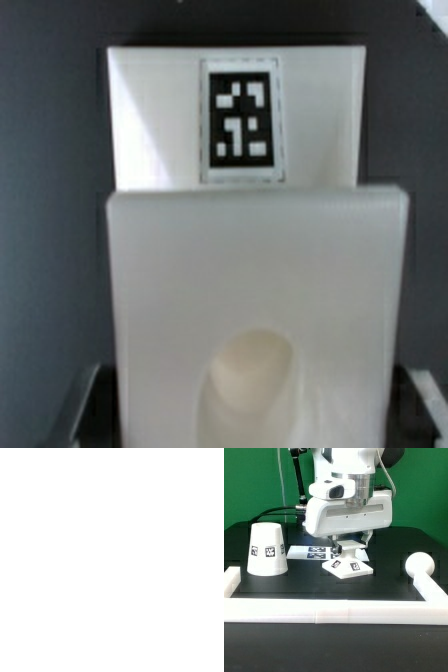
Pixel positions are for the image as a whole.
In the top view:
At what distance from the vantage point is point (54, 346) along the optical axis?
133mm

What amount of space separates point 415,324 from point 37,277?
16.0cm

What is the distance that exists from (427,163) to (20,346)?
172mm

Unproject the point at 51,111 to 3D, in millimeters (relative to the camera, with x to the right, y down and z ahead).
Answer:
(-66, -23, 118)

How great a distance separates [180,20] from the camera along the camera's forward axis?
0.378 ft

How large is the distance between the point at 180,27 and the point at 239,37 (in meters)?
0.021

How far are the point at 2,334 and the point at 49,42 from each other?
0.233 feet

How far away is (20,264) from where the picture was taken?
127 millimetres

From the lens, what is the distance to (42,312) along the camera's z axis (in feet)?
0.428

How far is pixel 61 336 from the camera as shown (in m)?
0.132

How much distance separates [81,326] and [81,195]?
3.2cm

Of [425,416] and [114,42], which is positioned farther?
[114,42]

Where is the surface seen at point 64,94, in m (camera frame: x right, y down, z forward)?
(-0.060, -0.026, 0.117)

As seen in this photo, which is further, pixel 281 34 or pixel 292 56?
pixel 281 34

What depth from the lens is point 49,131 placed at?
119 millimetres

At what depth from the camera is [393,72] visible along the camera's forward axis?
12.1 cm

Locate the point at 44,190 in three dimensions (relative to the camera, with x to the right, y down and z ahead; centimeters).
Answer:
(-7.0, -0.6, 12.3)

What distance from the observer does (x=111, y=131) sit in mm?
120

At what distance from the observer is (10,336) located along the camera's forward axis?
13.1cm

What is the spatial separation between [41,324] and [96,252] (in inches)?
1.19

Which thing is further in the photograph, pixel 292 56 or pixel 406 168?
pixel 406 168
